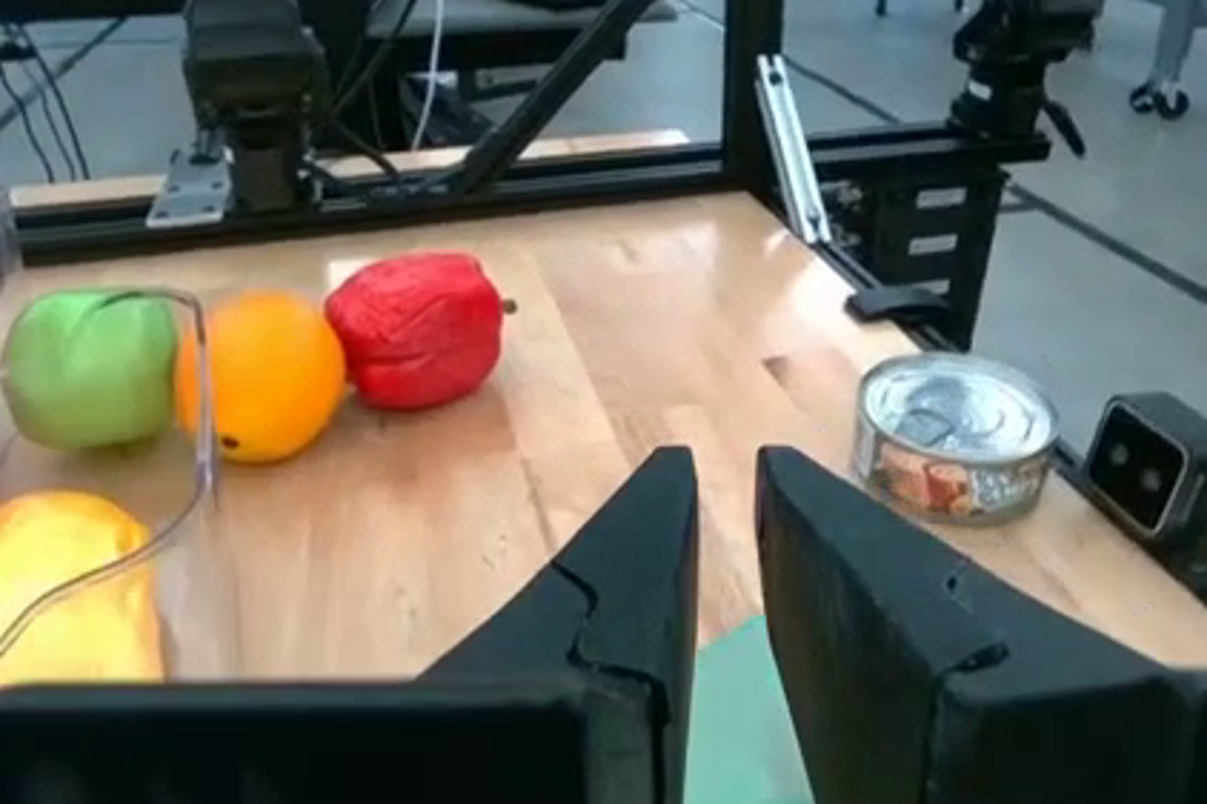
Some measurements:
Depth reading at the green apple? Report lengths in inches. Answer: Looks like 15.5 inches.
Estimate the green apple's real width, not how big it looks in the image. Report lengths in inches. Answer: Somewhere near 2.8 inches.
